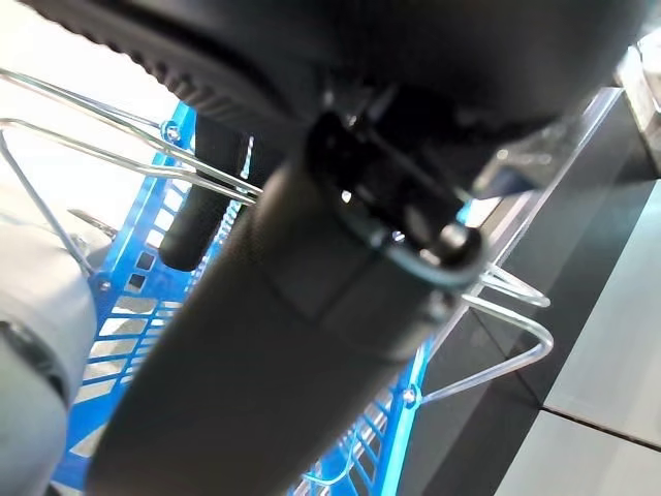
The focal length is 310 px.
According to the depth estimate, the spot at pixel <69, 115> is forty-one centimetres from the camera.
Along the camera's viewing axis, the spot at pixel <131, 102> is forty-four centimetres out.
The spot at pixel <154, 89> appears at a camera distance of forty-six centimetres.
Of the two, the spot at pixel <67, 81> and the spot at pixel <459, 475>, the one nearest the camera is the spot at pixel <67, 81>.
